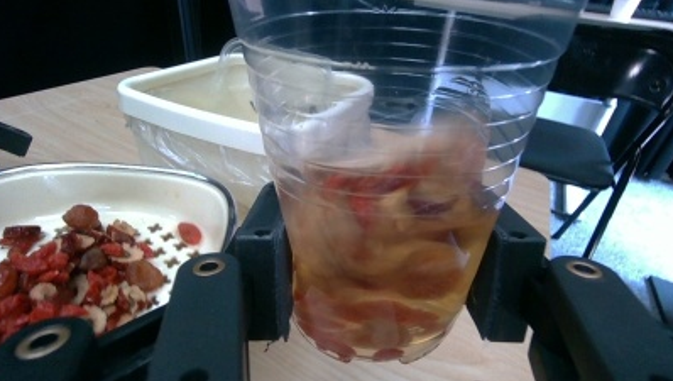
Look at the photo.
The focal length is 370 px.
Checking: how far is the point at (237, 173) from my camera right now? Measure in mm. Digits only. 228
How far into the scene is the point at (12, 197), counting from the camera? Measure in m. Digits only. 0.188
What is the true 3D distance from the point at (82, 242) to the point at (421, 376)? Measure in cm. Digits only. 21.9
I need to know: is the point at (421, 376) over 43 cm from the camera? No.
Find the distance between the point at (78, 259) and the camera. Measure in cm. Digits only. 15.3
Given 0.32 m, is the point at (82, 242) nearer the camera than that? Yes.
